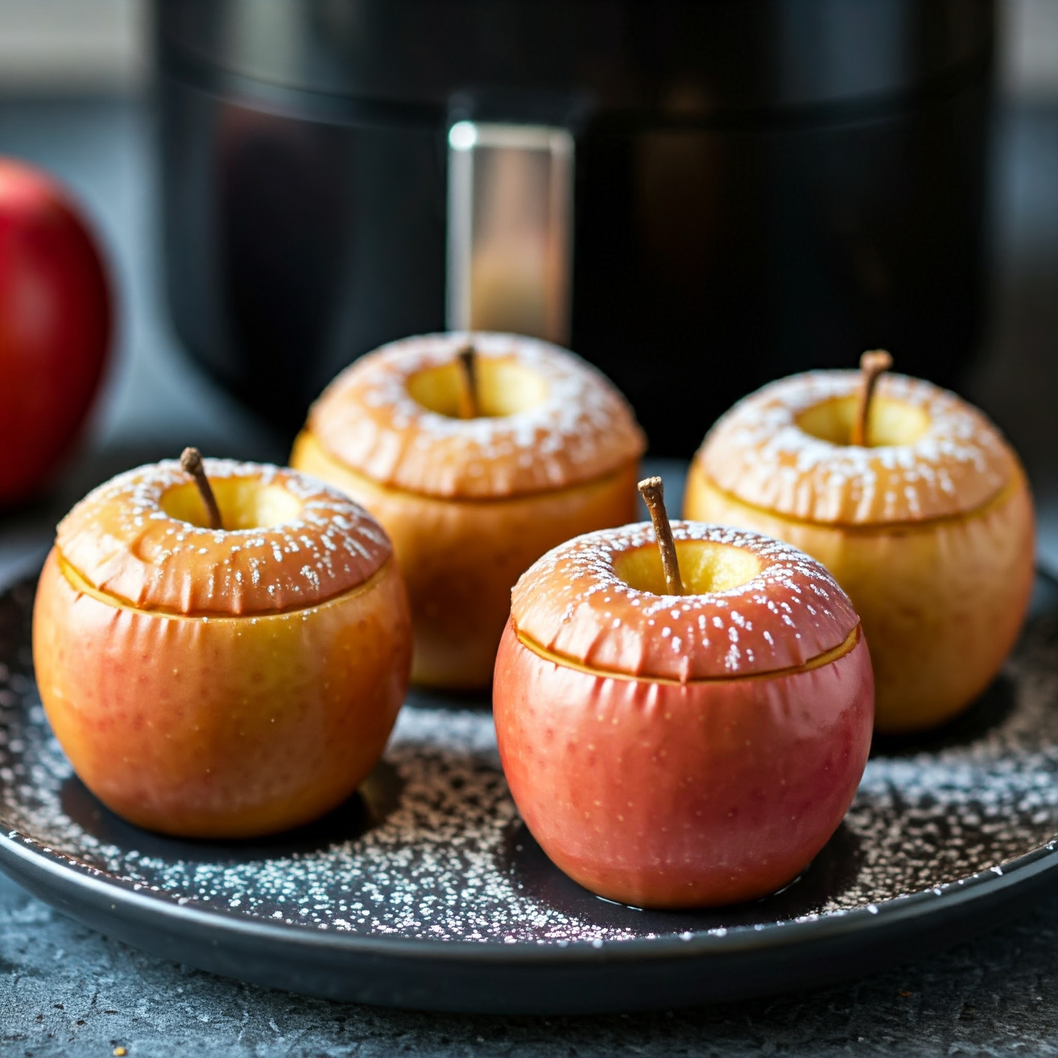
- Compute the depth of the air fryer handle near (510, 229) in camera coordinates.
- Maybe 0.726 m.
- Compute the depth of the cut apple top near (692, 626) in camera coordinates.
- Maybe 0.502 m.
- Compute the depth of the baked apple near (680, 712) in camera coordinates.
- Maybe 0.499 m.
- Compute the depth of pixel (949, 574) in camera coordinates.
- Maybe 0.578 m.
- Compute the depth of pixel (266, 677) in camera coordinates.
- Maybe 0.529 m.
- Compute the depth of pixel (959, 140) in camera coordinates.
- Maybe 0.774 m.
